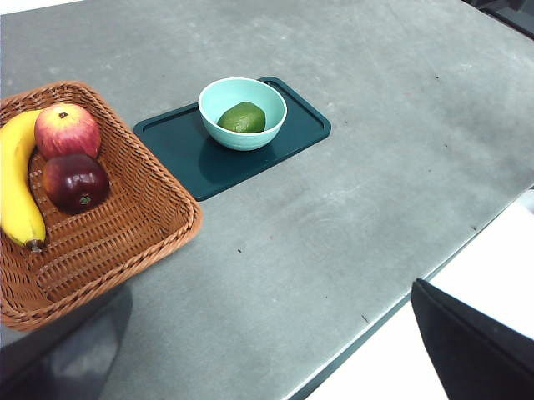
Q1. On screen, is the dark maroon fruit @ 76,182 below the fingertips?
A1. No

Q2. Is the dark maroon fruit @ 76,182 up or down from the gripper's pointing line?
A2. Down

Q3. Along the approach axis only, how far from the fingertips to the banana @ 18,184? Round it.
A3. 11in

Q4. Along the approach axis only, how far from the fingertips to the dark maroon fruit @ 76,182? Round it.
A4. 11in

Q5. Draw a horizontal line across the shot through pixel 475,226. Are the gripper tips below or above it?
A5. Below

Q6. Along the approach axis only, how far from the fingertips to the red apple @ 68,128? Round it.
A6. 13in

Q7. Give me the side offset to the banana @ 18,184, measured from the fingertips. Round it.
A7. 11in to the left

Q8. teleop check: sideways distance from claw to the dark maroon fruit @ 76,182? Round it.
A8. 8in to the left

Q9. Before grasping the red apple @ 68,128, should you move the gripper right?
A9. No

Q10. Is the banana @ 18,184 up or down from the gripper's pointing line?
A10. Down

